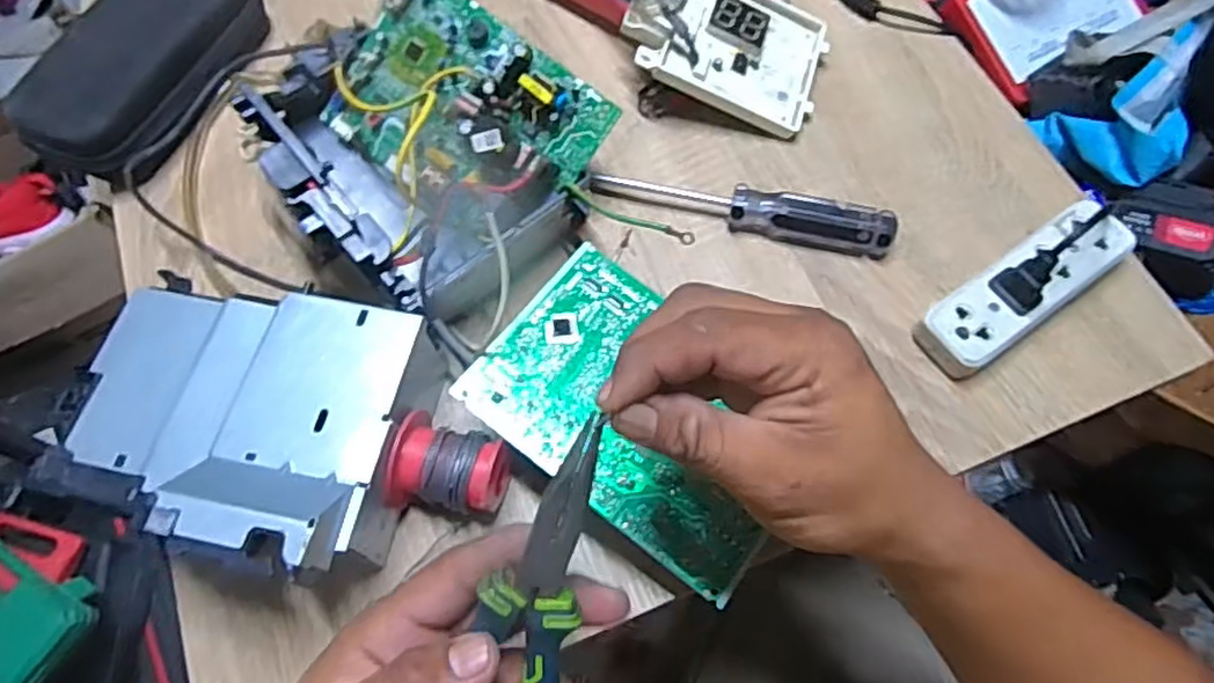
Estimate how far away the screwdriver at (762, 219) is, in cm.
47.9
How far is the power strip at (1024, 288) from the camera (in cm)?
45.2
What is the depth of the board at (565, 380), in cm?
39.3
